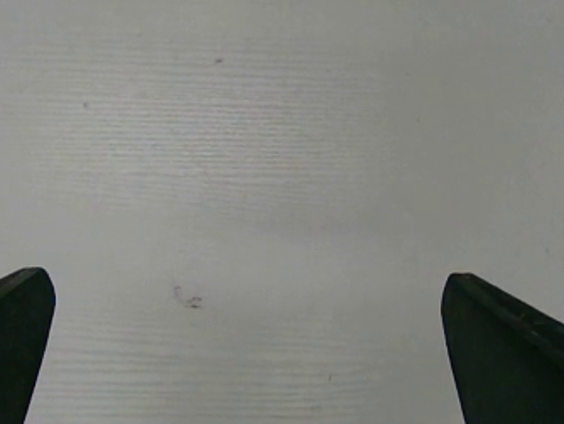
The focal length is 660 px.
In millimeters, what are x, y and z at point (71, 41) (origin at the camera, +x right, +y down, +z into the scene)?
(-111, -90, 346)

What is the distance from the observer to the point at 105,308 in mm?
344

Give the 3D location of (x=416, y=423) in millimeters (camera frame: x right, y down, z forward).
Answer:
(72, 113, 356)

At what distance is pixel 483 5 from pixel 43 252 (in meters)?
0.273

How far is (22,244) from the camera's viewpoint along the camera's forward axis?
34.2cm

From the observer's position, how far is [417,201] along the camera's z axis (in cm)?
35.9

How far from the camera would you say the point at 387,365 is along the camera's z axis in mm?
355

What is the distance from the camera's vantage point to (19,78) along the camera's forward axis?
0.343 metres

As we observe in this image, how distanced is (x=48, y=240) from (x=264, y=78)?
0.142m

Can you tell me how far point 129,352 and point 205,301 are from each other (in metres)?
0.048

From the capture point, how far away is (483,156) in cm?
36.2

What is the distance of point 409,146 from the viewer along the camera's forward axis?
1.178 feet

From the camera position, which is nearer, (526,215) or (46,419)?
(46,419)

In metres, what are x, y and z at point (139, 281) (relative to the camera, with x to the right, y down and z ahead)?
(-0.075, 0.036, 0.346)

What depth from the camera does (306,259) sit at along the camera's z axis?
13.90 inches

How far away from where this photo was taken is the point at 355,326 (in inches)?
13.95

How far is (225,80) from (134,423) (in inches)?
7.36

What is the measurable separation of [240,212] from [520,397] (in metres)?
0.254

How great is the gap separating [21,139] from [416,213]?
0.700ft
